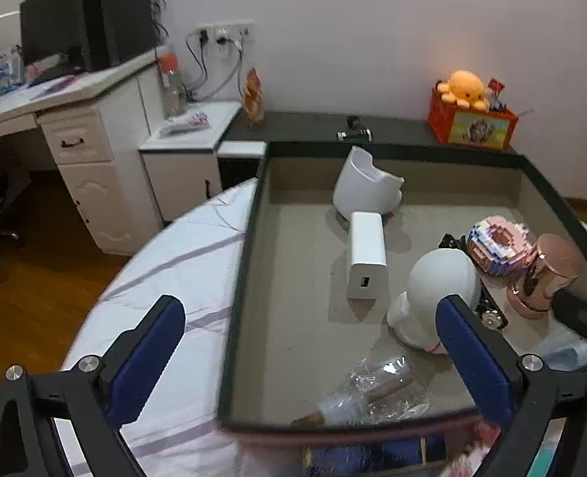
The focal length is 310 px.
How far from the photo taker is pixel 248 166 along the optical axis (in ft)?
3.33

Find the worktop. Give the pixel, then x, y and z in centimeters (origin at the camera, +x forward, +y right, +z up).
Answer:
(164, 280), at (23.0, -10.2, -3.5)

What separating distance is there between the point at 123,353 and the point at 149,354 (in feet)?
0.03

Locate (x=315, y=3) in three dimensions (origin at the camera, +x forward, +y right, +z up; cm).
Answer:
(89.9, 7.3, 86.3)

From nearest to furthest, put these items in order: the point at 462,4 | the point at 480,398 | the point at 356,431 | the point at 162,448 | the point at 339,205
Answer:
the point at 480,398
the point at 356,431
the point at 162,448
the point at 339,205
the point at 462,4

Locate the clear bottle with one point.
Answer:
(365, 390)

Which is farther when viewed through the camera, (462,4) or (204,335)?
(462,4)

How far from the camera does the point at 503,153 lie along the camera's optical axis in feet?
0.87

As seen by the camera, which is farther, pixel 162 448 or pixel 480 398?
pixel 162 448

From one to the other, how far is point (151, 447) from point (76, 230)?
1.56 m

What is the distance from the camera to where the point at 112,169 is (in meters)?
0.88

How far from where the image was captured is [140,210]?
1.06m

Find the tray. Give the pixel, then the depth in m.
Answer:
(239, 280), 0.169 m

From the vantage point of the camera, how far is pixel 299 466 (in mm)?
137

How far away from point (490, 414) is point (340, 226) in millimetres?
214

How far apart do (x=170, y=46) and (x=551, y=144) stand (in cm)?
190.1

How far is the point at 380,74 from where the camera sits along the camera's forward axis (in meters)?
1.07

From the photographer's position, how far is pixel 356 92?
1.14 meters

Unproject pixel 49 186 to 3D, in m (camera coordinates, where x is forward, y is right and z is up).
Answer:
(1.600, -1.666, 0.299)

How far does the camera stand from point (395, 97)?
1.13 m
